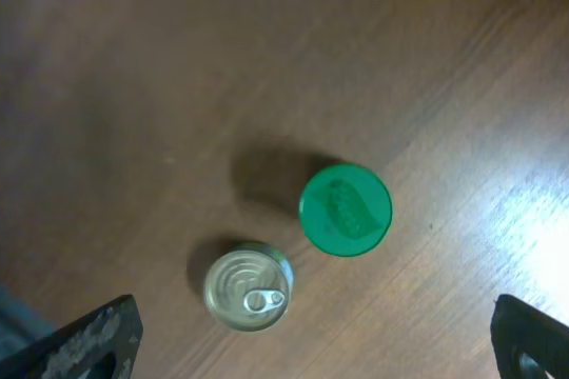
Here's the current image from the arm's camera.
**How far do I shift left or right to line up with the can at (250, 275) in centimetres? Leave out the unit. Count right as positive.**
-6.1

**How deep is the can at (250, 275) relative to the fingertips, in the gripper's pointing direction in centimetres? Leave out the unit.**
16.8

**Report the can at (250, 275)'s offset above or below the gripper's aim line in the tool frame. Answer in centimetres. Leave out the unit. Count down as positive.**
12.2

